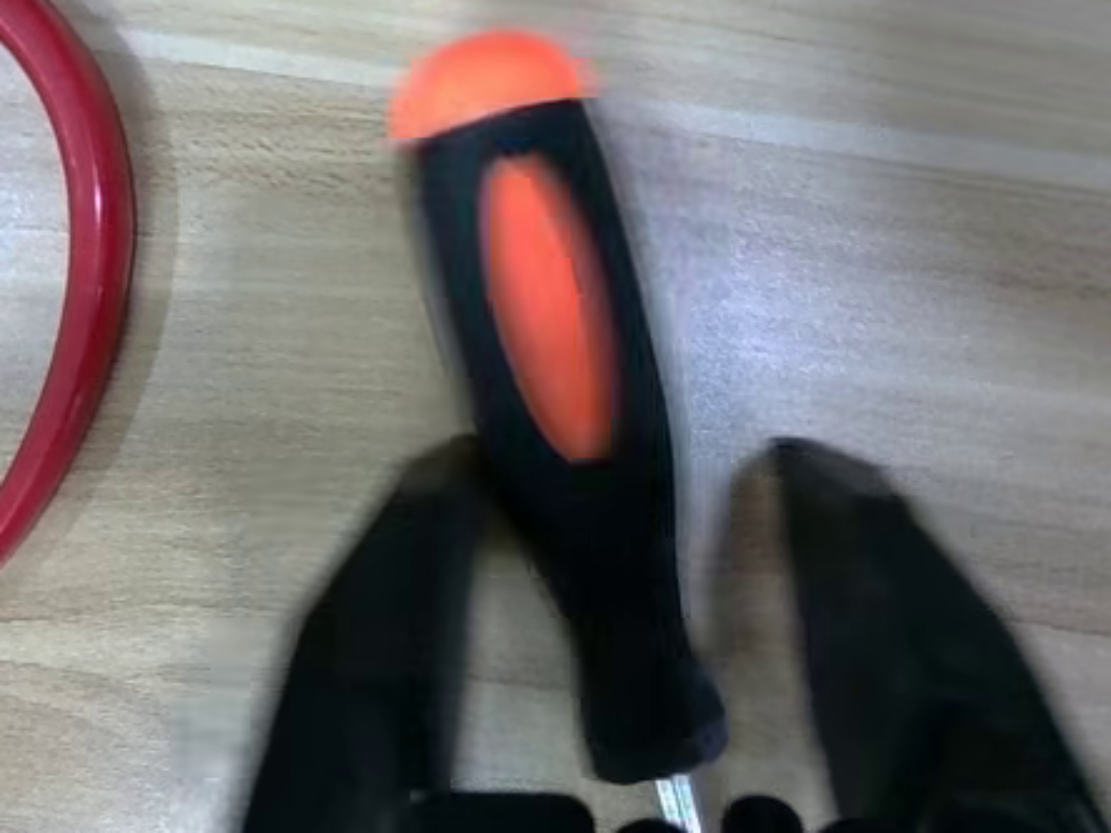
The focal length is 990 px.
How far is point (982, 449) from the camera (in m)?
0.119
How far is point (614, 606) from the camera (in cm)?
10.5
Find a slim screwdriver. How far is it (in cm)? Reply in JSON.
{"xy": [559, 496], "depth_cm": 10.4}
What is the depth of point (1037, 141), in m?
0.117
